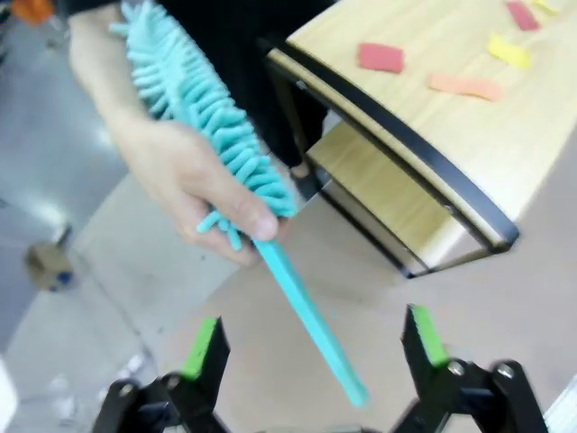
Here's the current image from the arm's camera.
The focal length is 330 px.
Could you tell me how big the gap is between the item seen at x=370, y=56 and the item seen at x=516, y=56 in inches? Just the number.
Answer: 2.7
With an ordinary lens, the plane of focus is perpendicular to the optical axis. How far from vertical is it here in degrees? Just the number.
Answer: 72
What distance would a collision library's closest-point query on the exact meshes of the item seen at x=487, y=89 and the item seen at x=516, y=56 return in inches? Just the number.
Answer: 1.0
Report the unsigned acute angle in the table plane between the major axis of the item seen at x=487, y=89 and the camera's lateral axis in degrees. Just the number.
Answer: 5
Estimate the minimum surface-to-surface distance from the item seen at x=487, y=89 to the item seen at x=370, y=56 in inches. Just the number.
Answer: 0.7
